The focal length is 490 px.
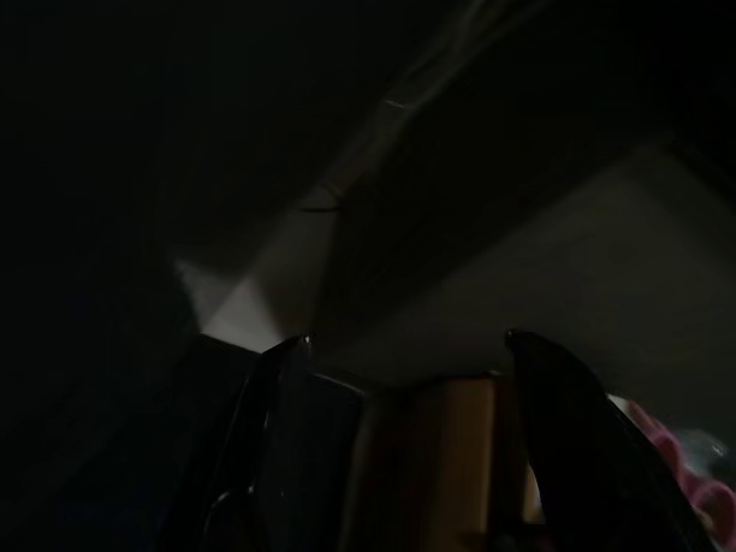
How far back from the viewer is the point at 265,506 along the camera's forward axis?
70 millimetres

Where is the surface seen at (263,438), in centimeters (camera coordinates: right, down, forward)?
(-1.6, 2.6, 7.7)

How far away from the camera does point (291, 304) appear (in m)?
0.842

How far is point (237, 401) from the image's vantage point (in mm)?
83

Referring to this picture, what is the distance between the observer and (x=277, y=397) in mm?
85

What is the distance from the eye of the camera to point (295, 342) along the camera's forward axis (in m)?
0.103

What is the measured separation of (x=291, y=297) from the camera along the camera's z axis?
32.88 inches

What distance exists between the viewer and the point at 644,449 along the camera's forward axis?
2.91 inches

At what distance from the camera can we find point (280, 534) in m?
0.072

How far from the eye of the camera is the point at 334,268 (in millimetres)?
875
